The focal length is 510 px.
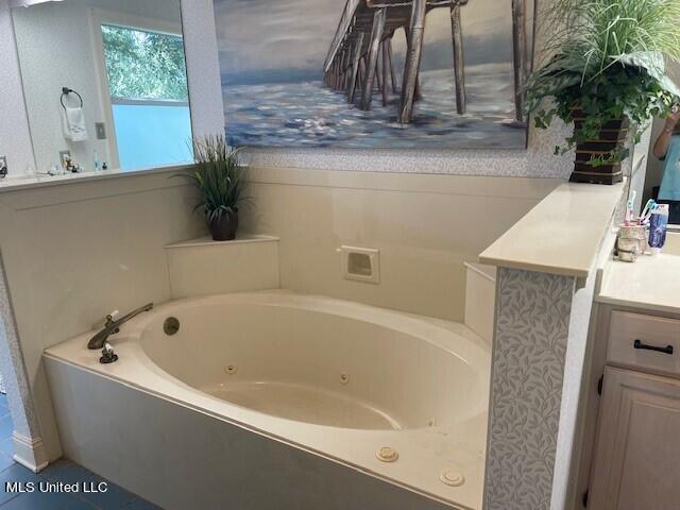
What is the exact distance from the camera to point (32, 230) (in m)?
1.98

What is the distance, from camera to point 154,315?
2.38 m

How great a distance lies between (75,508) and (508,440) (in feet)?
5.35

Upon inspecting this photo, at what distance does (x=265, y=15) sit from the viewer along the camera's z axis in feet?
7.77

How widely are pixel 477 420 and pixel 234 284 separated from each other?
154cm

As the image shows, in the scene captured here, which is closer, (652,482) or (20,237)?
(652,482)

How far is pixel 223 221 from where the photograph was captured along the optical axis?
259 cm

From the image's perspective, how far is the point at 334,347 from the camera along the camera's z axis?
2352 millimetres

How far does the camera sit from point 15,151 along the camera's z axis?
11.1 ft

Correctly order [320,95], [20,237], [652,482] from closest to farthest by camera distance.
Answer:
1. [652,482]
2. [20,237]
3. [320,95]

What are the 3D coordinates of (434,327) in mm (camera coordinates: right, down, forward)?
(393, 304, 2125)

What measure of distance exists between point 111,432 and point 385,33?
188 cm

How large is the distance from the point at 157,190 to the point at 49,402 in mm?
1046

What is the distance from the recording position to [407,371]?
6.91 feet

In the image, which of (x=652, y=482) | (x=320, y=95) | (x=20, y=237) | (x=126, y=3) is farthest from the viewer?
(x=126, y=3)

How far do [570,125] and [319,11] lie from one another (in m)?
1.16

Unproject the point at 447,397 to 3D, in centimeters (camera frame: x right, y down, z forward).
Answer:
(40, 53, 190)

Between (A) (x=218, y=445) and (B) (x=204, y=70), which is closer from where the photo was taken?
(A) (x=218, y=445)

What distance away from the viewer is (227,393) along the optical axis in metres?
2.45

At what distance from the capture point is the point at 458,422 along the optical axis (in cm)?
148

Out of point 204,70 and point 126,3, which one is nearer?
point 204,70

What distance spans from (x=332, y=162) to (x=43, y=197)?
3.98 feet

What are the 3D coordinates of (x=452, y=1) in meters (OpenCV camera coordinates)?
(0.42, -0.94, 1.89)
